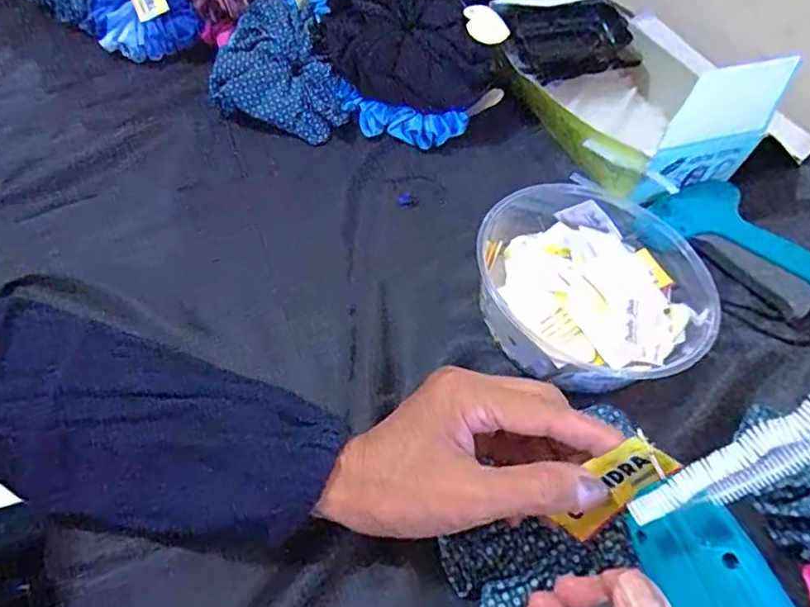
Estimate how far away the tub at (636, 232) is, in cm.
39.3
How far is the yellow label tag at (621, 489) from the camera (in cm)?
26.4
